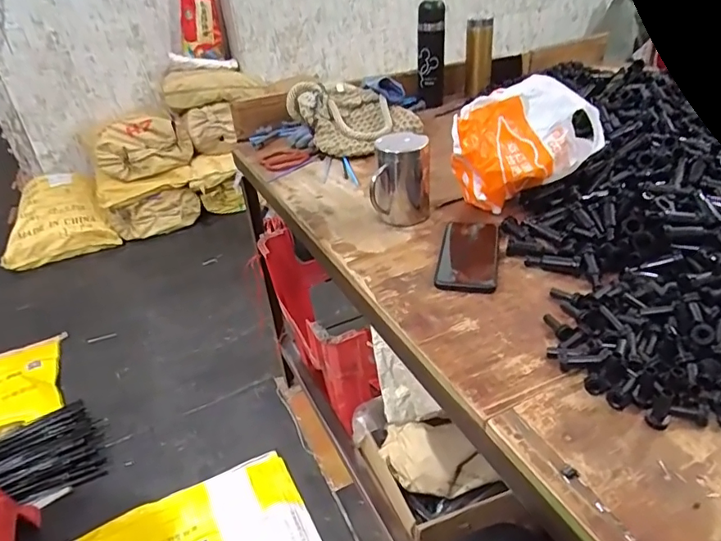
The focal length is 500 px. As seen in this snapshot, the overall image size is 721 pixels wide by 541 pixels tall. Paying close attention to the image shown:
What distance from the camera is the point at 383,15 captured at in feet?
8.104

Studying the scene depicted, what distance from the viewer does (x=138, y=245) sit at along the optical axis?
216.0 centimetres

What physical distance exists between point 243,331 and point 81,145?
4.454 ft

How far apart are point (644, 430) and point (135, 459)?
1.255m

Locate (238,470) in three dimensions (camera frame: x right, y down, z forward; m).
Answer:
(-0.302, 0.494, 1.233)

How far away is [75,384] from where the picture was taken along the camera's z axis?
1488 millimetres

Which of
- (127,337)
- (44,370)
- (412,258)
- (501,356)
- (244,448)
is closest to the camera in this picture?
(501,356)

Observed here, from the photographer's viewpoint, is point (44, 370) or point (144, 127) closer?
point (44, 370)

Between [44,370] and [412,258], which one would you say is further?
[44,370]

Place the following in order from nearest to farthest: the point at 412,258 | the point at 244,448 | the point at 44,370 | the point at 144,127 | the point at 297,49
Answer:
the point at 412,258 < the point at 244,448 < the point at 44,370 < the point at 144,127 < the point at 297,49

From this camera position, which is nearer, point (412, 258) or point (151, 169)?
point (412, 258)

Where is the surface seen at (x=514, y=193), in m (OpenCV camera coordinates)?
(0.235, -0.117, 0.765)

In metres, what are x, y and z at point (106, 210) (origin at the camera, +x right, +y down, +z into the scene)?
(-1.058, -0.251, 2.087)

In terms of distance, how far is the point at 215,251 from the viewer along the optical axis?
2094 mm

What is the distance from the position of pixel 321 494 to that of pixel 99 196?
148.8 centimetres

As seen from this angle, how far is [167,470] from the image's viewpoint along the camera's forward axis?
1.265m

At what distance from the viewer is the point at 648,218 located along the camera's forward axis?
60.2 cm

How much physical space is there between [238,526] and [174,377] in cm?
58.1

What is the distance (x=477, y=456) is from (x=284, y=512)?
0.477m

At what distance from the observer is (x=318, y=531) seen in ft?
3.798

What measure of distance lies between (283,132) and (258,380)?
753 millimetres

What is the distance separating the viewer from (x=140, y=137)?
204.5cm

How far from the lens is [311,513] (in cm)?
118.0
